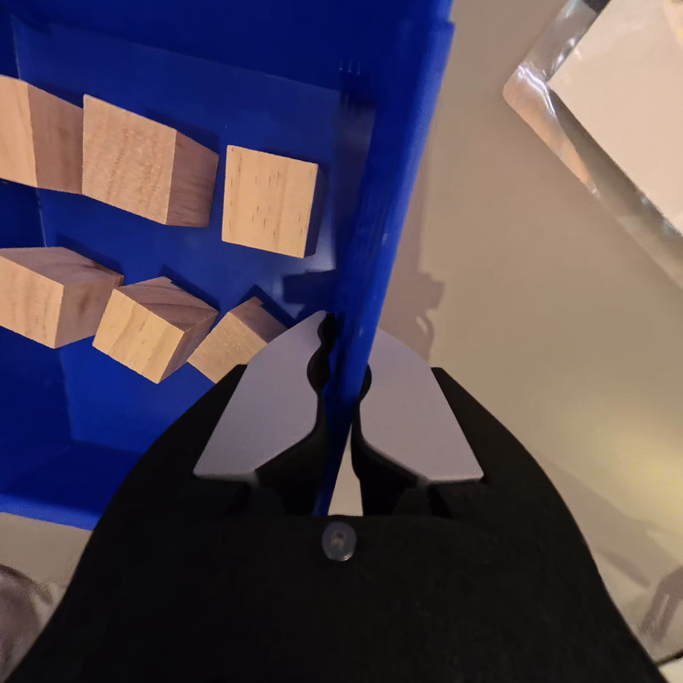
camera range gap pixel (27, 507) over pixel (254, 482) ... 11.8 centimeters
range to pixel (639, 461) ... 20.5 centimeters
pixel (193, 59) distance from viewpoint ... 13.7 centimeters
